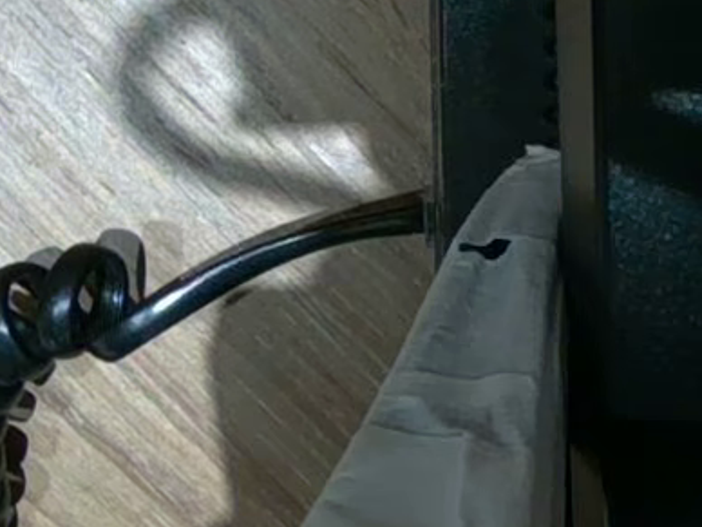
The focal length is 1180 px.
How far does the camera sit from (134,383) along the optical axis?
205mm

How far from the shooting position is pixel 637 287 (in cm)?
11.3

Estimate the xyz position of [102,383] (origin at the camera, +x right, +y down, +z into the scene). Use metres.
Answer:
(-0.038, 0.019, 0.205)

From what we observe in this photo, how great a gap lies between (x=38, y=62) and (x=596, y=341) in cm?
11.1

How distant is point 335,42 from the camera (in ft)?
0.618

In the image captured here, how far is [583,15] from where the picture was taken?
0.355 feet

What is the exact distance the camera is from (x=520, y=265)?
4.81 inches

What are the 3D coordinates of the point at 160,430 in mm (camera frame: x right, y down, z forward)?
(-29, 27, 206)

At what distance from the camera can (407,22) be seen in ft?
0.609

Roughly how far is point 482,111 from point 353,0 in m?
0.037

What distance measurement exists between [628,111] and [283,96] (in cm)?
9.1

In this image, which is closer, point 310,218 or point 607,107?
point 607,107

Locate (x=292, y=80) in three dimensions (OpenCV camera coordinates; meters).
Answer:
(-0.008, -0.028, 0.191)

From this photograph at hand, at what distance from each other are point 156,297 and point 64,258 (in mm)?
14

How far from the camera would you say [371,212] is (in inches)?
7.47

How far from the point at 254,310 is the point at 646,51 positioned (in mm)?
107

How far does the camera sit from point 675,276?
11.2 centimetres

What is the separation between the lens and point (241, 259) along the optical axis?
0.187 meters
